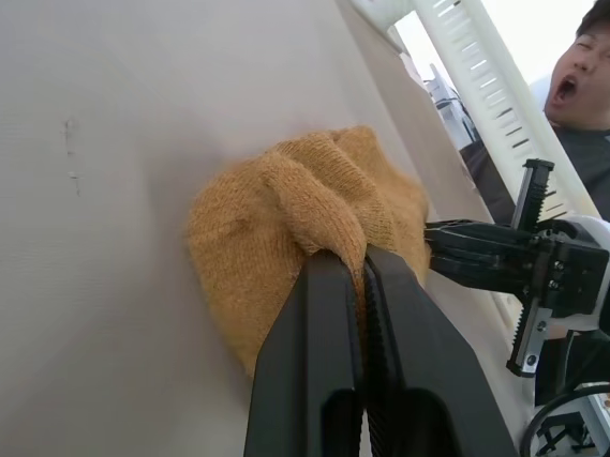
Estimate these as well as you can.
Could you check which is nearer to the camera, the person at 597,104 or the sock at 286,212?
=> the sock
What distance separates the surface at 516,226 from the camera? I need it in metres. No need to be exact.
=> approximately 0.25 m
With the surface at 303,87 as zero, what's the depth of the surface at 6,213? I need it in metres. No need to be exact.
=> approximately -0.14 m
